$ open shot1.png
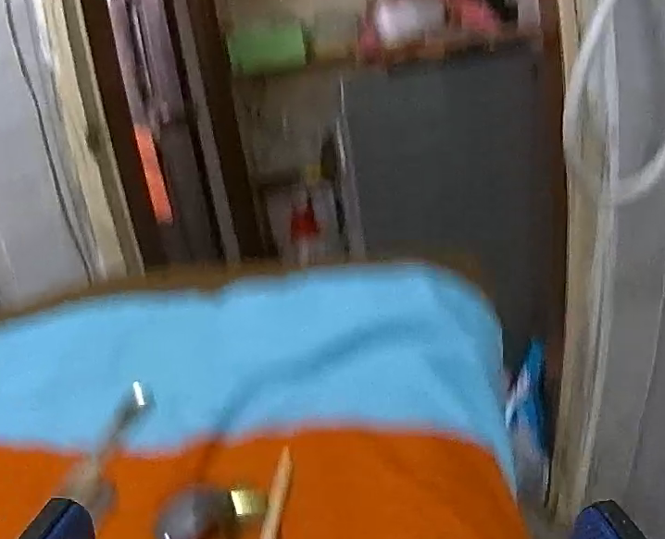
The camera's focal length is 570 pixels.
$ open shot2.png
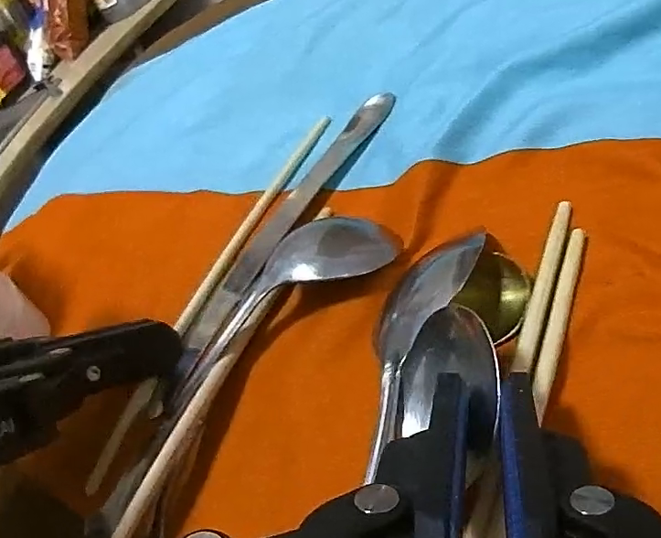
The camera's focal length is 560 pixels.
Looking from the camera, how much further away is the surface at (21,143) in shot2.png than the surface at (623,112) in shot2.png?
around 41.5 centimetres

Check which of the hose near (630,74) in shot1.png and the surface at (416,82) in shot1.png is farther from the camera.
the surface at (416,82) in shot1.png

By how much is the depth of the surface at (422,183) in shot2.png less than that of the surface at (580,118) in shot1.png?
51.3 centimetres

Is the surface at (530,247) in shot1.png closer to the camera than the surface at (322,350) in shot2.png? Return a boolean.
false

